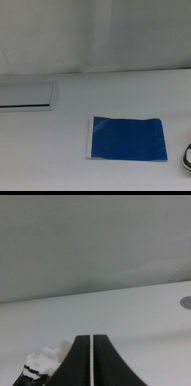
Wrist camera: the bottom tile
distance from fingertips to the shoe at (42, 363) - 0.185m
